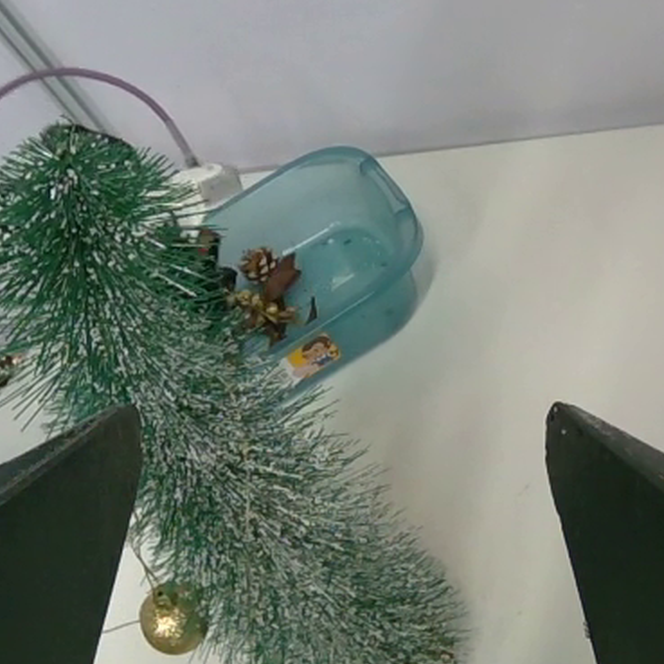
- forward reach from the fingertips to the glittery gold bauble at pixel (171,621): 3.4 centimeters.
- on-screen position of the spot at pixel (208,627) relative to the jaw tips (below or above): Below.
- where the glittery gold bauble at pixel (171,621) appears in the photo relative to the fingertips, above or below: Below.
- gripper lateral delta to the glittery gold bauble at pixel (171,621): Left by 8.9 centimeters.
